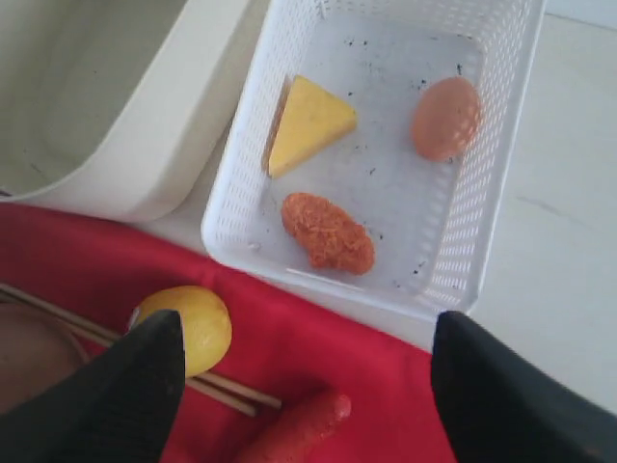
Would moving the egg left or right bring it to the horizontal centre of the image?
A: left B: right
A
In terms of the image's left and right, which way does the egg go to reach the yellow triangular cheese wedge?
A: right B: left
B
